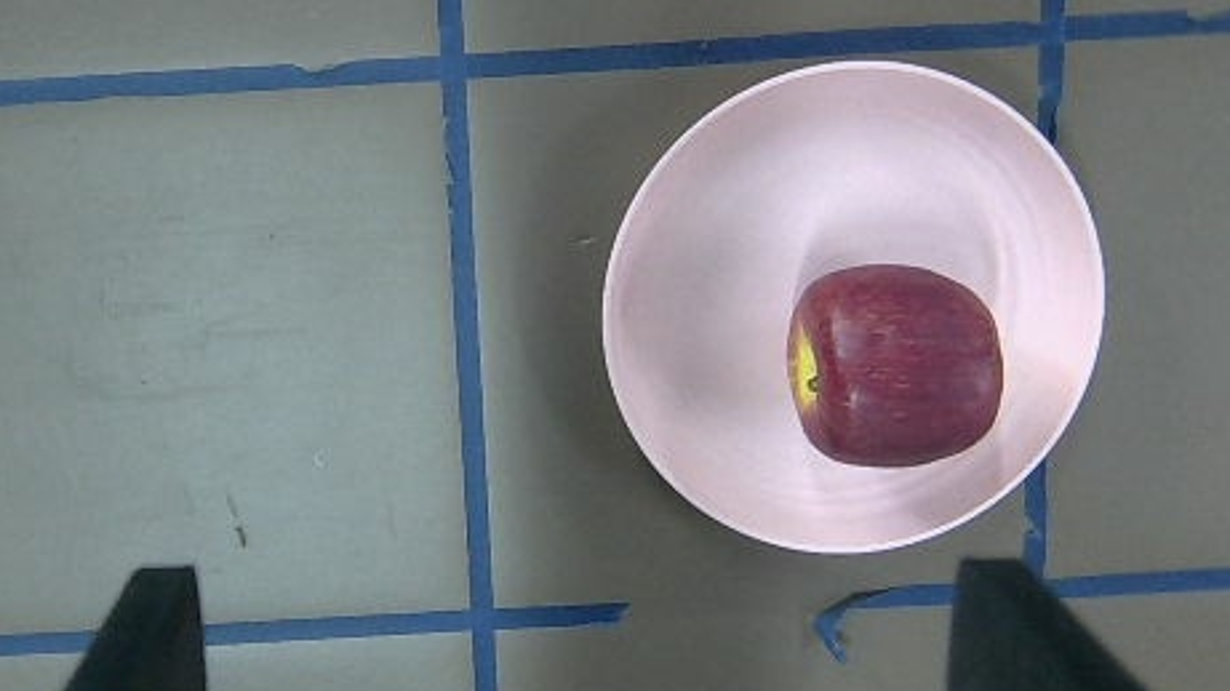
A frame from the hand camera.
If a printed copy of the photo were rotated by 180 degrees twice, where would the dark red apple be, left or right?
Right
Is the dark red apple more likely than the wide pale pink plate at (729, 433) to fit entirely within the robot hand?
Yes
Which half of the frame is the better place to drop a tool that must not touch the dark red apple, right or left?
Left
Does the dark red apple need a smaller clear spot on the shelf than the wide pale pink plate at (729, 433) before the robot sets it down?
Yes
